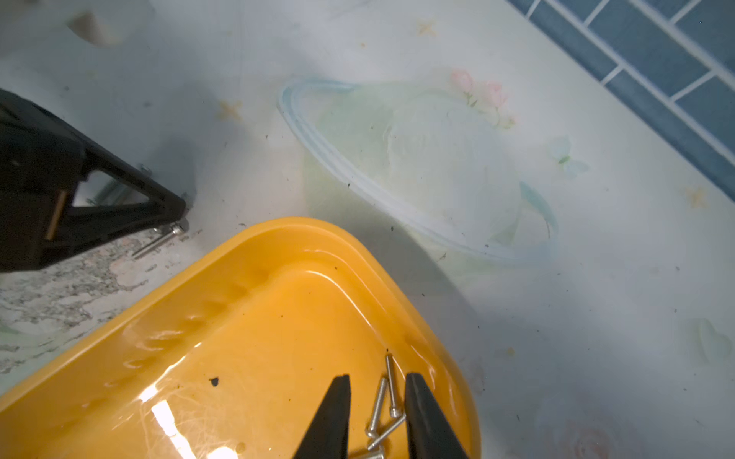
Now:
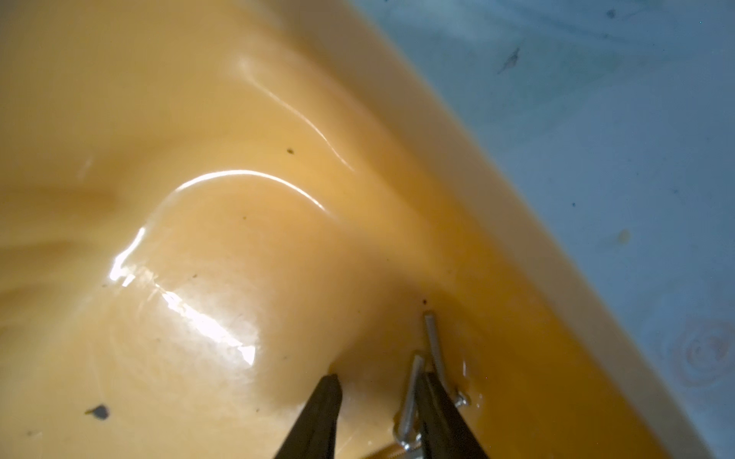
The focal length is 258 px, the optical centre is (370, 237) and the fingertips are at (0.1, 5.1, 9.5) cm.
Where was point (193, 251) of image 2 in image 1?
[282, 304]
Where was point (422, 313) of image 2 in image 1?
[385, 355]
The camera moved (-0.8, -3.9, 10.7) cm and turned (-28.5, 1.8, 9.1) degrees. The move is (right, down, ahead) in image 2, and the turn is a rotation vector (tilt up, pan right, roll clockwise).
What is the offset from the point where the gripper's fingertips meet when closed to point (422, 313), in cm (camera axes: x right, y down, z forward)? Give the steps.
In image 1: (385, 355)
Lens distortion: small, but non-square pixels can throw off triangulation
Depth ≈ 9.4 cm
Right of the camera ≈ 1.9 cm
Down from the camera ≈ 2.5 cm
From the fingertips = (right, down, depth) - fingertips = (1.9, 2.5, 9.4) - (0.1, 5.1, 9.5) = (1.8, -2.6, -0.1) cm
Between the fingers? no
